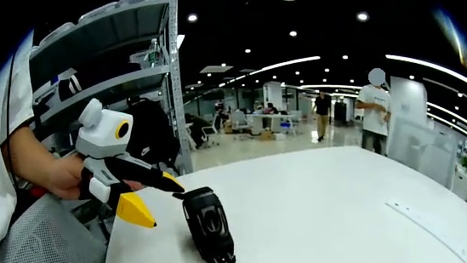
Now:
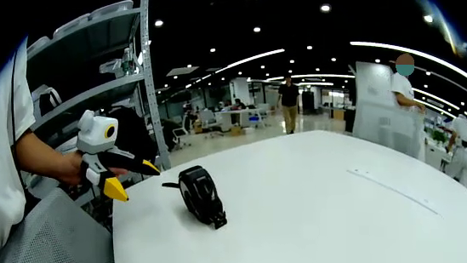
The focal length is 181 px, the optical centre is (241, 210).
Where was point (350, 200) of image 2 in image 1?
[389, 253]
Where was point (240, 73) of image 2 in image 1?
[274, 77]
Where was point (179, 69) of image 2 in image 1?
[214, 67]
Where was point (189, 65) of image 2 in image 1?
[223, 64]
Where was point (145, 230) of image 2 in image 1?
[141, 254]
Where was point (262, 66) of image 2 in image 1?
[297, 72]
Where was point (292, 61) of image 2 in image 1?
[327, 70]
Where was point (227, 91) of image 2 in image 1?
[260, 94]
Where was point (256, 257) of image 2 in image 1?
out of view
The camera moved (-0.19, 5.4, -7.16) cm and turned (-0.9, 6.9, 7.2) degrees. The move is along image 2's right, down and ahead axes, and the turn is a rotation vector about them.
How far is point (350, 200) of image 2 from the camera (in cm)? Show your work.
Match in image 1: (389, 253)
Lens distortion: too large to triangulate
Depth by eye ≈ 30.1 cm
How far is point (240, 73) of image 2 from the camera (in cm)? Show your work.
Match in image 1: (274, 77)
Lens distortion: too large to triangulate
Depth by eye ≈ 486.7 cm
